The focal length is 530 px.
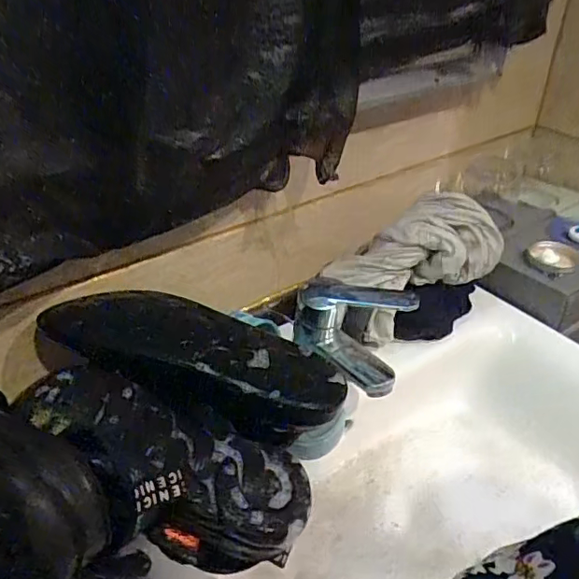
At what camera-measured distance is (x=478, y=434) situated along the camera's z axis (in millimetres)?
576

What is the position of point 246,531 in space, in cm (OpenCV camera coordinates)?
(-2.8, 15.5, 33.7)

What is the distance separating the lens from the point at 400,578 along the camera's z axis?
17.93 inches

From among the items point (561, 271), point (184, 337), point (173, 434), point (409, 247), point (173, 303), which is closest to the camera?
point (173, 434)

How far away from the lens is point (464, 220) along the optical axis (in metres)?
0.583

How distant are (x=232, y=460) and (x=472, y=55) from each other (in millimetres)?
539

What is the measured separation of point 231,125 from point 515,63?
0.446 meters

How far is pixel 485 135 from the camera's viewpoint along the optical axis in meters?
0.804

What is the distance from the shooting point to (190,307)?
0.486 m

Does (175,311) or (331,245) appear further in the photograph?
(331,245)

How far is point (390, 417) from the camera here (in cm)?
58.7

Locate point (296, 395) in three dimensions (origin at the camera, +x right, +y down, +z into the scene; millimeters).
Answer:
(5, 79, 393)

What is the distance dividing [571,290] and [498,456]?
209mm

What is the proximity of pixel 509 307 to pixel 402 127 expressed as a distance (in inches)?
10.19

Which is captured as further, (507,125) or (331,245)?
(507,125)

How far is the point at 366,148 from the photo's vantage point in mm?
634

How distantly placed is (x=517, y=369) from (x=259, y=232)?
32.8cm

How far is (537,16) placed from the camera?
2.048 feet

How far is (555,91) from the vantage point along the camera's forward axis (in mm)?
818

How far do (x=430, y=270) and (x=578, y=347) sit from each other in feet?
0.623

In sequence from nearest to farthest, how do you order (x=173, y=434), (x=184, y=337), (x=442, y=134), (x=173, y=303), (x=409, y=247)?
(x=173, y=434), (x=184, y=337), (x=173, y=303), (x=409, y=247), (x=442, y=134)

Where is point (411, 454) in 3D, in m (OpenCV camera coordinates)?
(0.131, 0.177, 0.565)

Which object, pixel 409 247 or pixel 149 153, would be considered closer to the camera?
pixel 149 153
